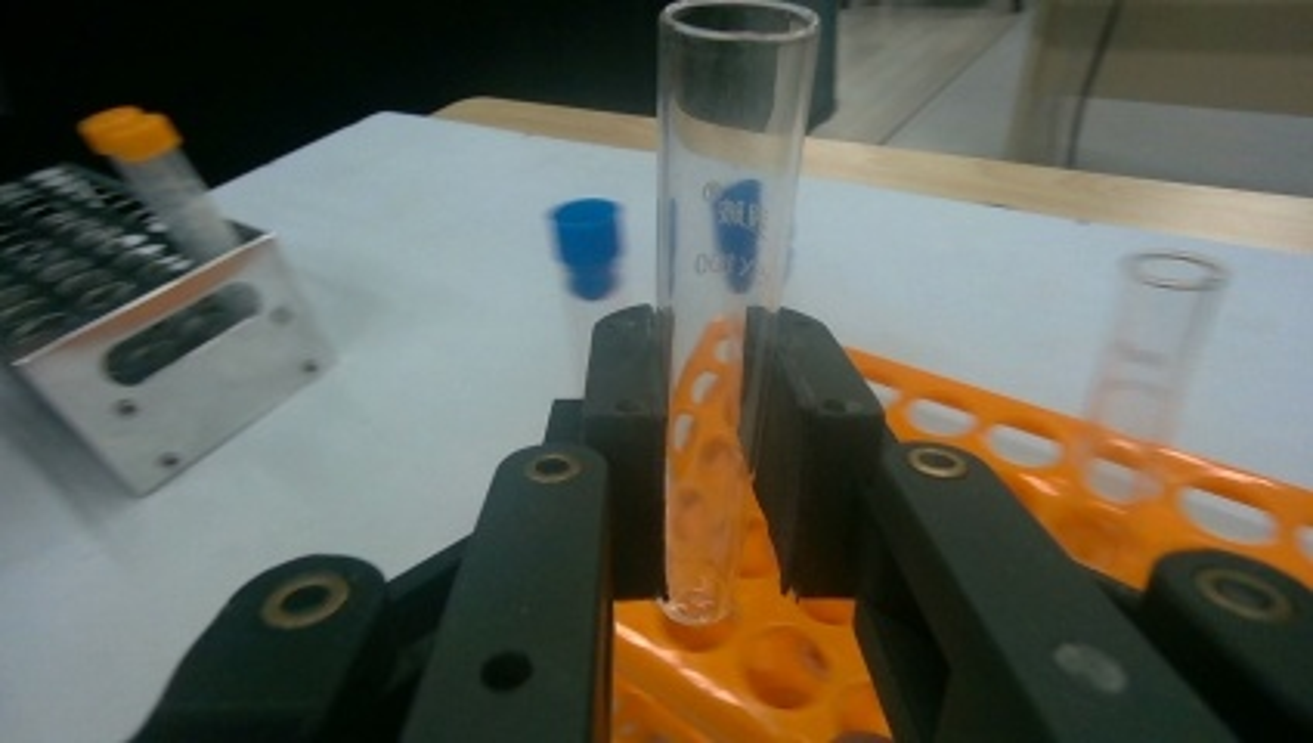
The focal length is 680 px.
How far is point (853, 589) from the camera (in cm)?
8.5
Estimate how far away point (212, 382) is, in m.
0.291
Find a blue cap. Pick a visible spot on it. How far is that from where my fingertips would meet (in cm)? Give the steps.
Where the fingertips would meet: at (708, 410), depth ≈ 11.2 cm
Blue cap: at (586, 221), depth ≈ 14.7 cm
Forward = object depth - fingertip depth = 14.7 - 11.2 = 3.5 cm
Right of the fingertips ≈ -2.4 cm
Down from the fingertips ≈ -3.9 cm
Distance = √(forward² + right² + down²) = √(3.5² + (-2.4)² + (-3.9)²) = 5.8 cm
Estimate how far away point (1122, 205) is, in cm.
38.6
